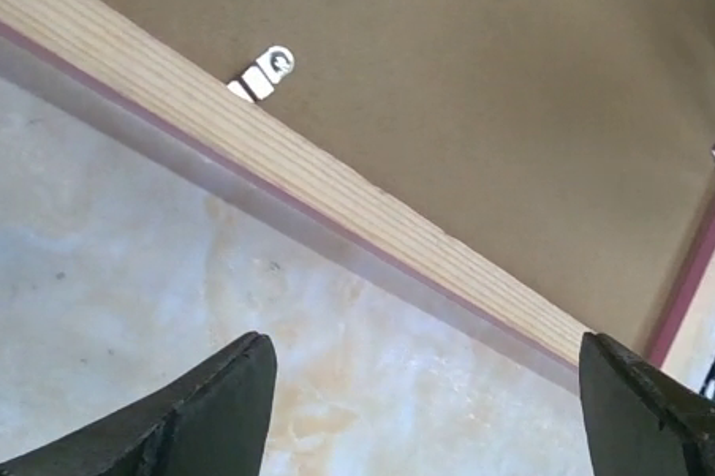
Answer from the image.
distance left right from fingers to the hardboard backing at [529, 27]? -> 3.6 centimeters right
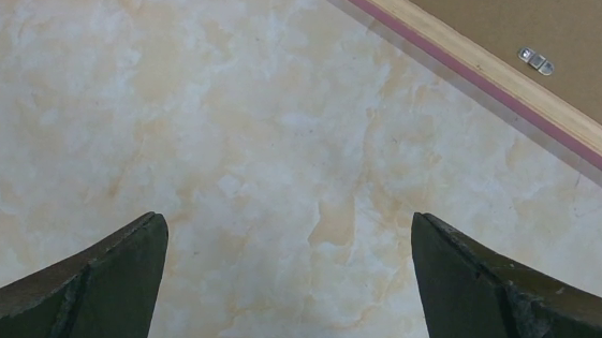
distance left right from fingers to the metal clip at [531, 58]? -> 15.5 centimeters right
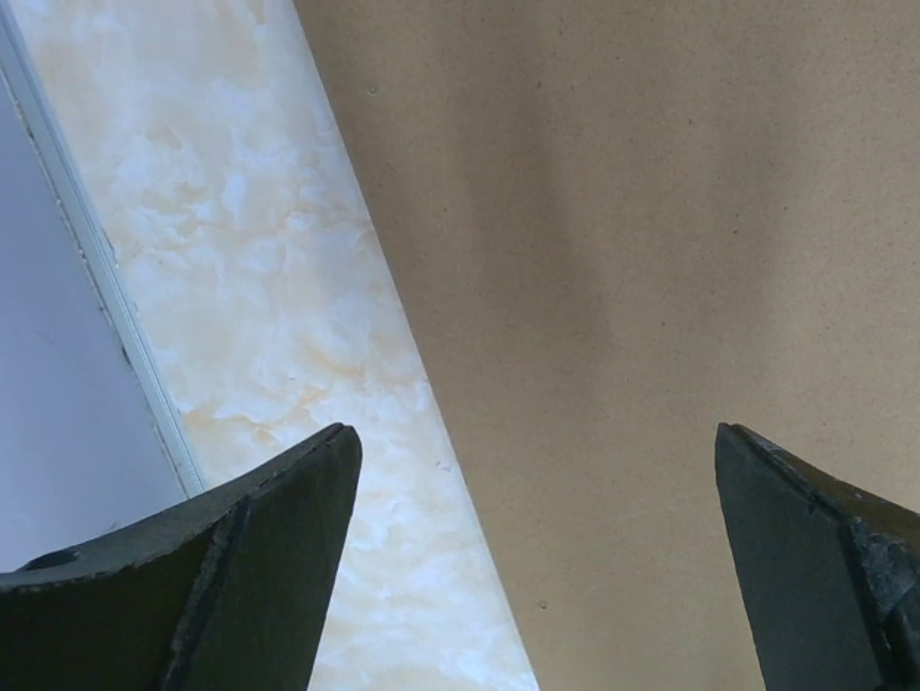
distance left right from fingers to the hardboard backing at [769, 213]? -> 6.8 centimeters right
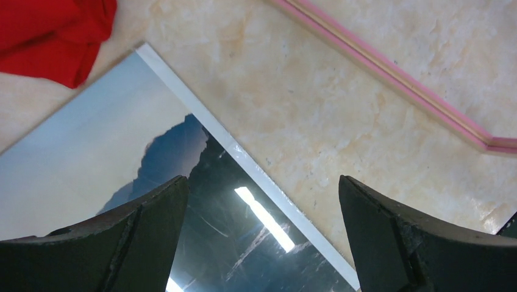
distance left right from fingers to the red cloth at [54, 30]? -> 18.6 centimeters left
